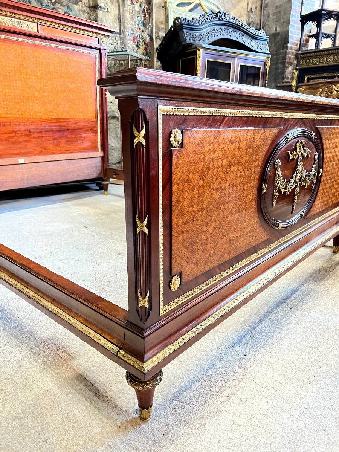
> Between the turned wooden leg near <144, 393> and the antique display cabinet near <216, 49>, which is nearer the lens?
the turned wooden leg
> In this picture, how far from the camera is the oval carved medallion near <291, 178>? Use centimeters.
176.5 centimeters
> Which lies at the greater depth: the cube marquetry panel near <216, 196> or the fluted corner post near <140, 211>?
the cube marquetry panel
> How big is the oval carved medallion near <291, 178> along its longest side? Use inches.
15.4 inches
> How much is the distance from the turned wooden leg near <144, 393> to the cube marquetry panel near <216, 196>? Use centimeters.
58.4 centimeters
